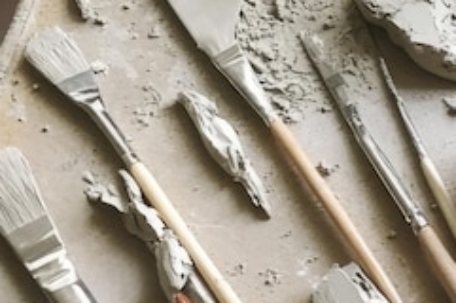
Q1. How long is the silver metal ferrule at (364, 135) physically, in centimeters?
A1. 7.4cm.

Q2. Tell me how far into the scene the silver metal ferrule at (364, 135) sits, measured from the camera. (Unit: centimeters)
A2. 64.5cm.

